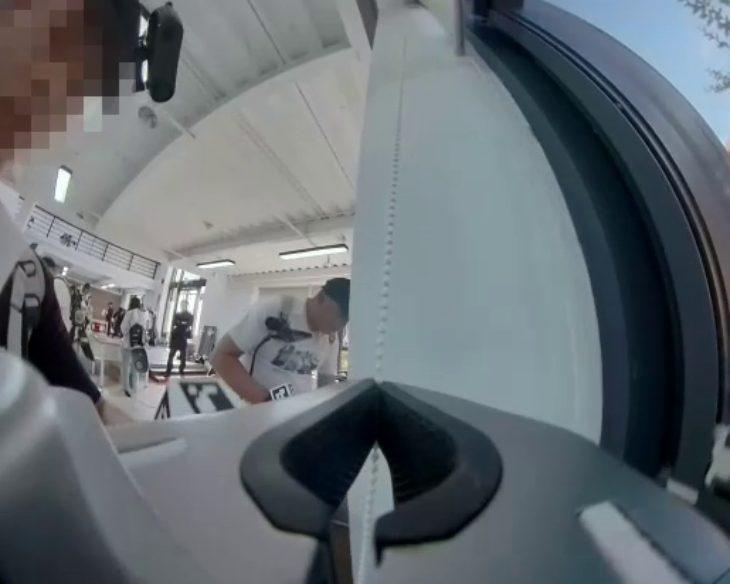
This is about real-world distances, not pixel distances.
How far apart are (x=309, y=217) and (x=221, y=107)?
191.0cm

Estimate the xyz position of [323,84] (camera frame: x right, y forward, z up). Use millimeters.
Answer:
(-324, 1155, 1497)

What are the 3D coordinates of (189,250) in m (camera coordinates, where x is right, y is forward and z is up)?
(-3.802, 3.877, 0.851)

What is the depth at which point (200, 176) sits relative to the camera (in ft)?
6.65

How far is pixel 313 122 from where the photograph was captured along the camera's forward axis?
58.83 inches

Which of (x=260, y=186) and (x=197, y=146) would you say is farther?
(x=260, y=186)

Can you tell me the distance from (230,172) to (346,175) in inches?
53.06

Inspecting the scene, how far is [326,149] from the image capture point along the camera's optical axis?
5.891ft

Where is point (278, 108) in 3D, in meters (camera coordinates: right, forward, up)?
(-0.728, 1.340, 1.474)

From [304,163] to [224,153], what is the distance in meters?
0.86

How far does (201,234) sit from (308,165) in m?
2.89

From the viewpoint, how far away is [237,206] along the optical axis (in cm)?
267.1

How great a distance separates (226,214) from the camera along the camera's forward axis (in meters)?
2.87

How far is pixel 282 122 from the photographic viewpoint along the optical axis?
4.852 feet

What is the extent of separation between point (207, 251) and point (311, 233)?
2.43 meters

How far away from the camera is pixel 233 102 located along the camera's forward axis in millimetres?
1127

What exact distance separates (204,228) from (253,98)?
296.7 cm

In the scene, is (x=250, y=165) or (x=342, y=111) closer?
(x=342, y=111)

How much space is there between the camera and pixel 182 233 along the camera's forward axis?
336.4 centimetres

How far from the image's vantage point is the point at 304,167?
2.04 metres

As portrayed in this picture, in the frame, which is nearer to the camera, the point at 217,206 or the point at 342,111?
the point at 342,111
